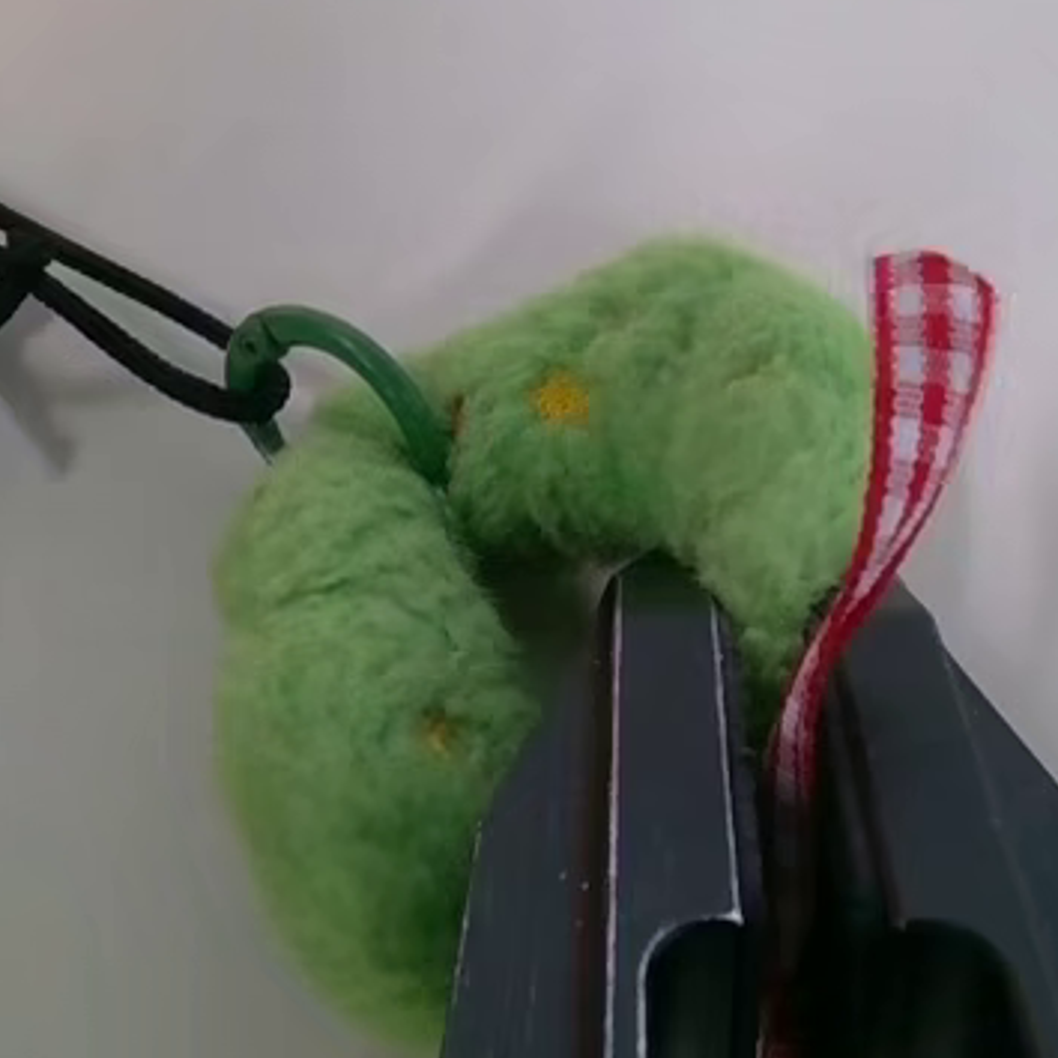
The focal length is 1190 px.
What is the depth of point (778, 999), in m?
0.072
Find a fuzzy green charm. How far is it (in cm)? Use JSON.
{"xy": [673, 404], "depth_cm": 8.9}
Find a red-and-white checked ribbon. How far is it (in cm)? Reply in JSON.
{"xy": [930, 309], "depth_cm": 7.4}
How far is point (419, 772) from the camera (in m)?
0.080
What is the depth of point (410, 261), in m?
0.122
